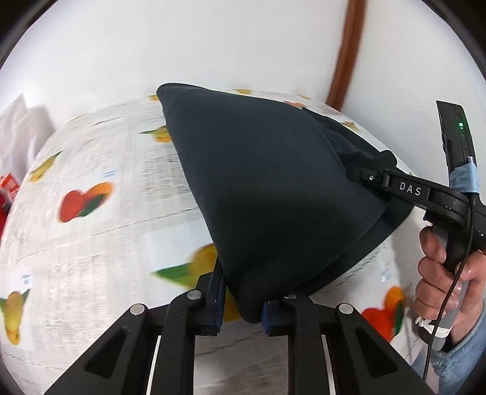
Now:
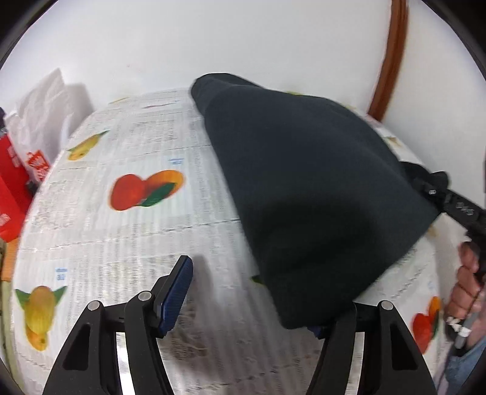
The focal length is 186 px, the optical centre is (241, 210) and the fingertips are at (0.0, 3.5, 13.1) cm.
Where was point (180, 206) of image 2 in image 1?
[105, 213]
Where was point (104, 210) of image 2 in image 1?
[54, 223]
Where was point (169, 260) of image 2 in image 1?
[95, 259]
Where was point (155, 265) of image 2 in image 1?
[86, 264]
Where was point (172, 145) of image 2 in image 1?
[110, 159]
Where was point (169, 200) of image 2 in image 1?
[99, 209]
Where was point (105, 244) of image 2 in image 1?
[53, 251]
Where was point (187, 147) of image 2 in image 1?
[121, 159]
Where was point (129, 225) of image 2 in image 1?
[70, 234]
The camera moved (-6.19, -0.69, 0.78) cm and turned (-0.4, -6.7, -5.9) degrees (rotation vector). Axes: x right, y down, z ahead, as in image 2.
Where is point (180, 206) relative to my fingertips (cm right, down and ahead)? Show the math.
Match in image 1: (105, 213)
Lens distortion: too large to triangulate
Estimated depth: about 15.6 cm
Right of the camera: about -5.3 cm
Down from the camera: about -0.3 cm
From the fingertips = (right, down, depth) - fingertips = (-5.3, -0.3, 15.6) - (0.0, 3.5, 13.1) = (-5.3, -3.8, 2.5) cm
Between the fingers? no
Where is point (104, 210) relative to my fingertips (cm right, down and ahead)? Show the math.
Match in image 1: (54, 223)
Lens distortion: too large to triangulate
Estimated depth: about 14.3 cm
Right of the camera: about -13.0 cm
Down from the camera: about 0.0 cm
From the fingertips = (right, down, depth) - fingertips = (-13.0, 0.0, 14.3) - (0.0, 3.5, 13.1) = (-13.0, -3.5, 1.2) cm
Between the fingers? no
